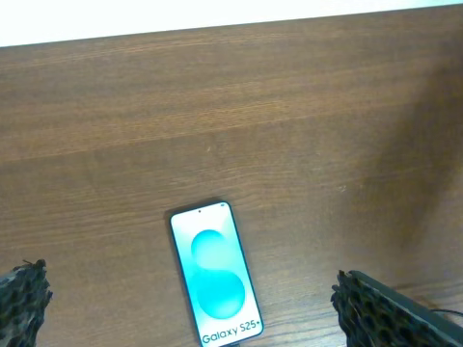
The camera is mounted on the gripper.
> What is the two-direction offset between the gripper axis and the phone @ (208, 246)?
right 13 millimetres, down 165 millimetres
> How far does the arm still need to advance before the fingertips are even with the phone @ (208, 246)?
222 millimetres
